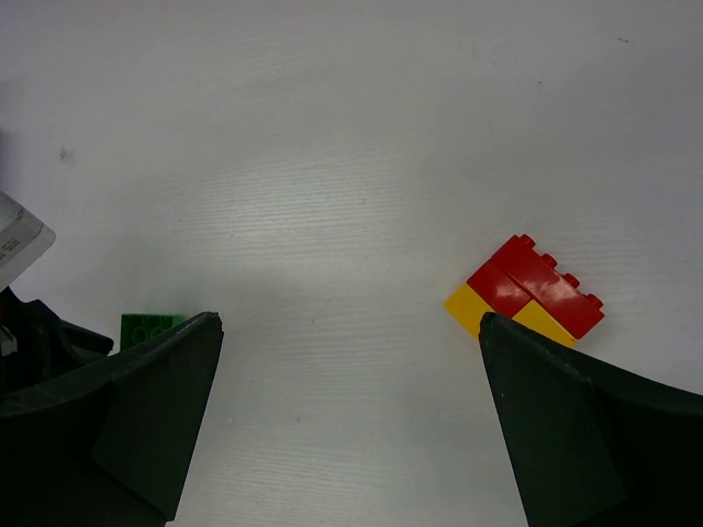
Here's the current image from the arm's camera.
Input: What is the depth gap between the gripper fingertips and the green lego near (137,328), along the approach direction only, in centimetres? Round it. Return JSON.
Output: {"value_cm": 9}
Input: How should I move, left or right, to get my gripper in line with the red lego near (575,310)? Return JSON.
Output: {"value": "right"}
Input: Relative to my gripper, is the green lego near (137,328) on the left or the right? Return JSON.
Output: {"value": "left"}
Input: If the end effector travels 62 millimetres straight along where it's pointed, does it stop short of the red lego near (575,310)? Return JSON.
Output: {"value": false}
